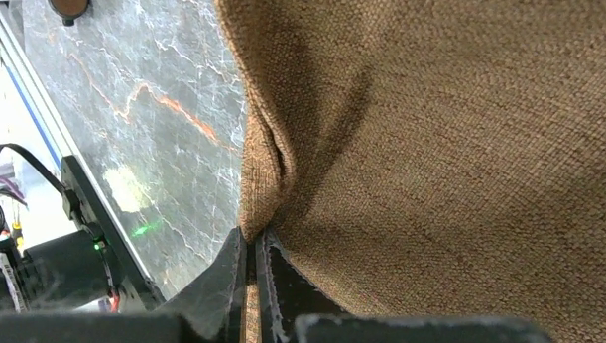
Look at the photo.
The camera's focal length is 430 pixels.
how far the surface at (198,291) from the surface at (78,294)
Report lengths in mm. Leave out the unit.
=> 296
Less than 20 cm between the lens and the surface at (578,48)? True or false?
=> True.
